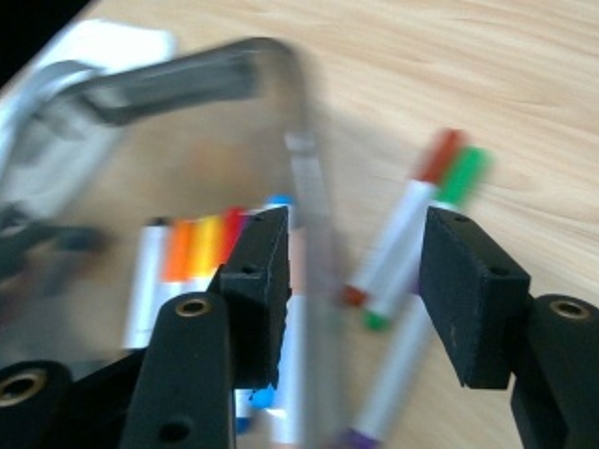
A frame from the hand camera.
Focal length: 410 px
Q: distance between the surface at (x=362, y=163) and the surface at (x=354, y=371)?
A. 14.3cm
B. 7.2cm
A
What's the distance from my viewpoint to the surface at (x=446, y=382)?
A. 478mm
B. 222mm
B
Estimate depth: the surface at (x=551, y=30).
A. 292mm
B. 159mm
A
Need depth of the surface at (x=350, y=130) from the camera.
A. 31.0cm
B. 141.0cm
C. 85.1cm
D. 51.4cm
A
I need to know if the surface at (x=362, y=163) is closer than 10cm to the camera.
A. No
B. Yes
A
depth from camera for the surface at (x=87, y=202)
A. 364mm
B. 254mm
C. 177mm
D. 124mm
A
